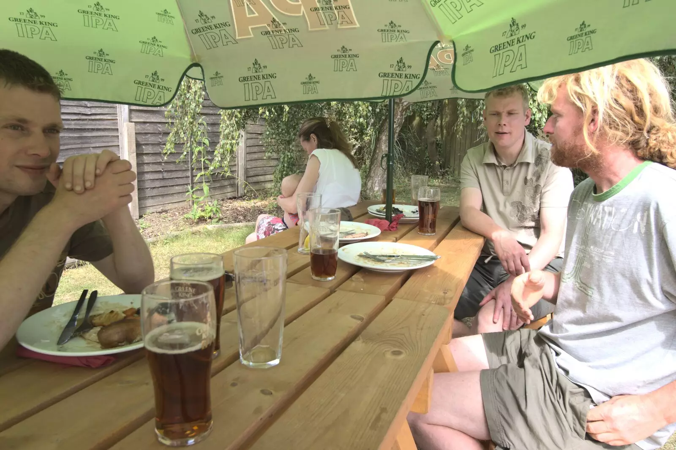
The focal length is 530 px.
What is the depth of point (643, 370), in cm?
94.9
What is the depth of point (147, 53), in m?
1.282
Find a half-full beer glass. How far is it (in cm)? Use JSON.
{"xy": [180, 356], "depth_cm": 54.3}
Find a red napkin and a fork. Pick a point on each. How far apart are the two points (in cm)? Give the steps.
Red napkin: at (67, 359), depth ≈ 70.5 cm
Fork: at (399, 257), depth ≈ 120.3 cm
Difference in the image plane ≈ 51.0 cm
Depth difference = 120.3 − 70.5 = 49.8 cm
Straight-line distance = √(difference in the image plane² + depth difference²) = √(51.0² + 49.8²) = 71.3 cm
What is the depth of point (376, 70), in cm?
123.3
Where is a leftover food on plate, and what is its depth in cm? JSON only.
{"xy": [115, 328], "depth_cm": 73.8}
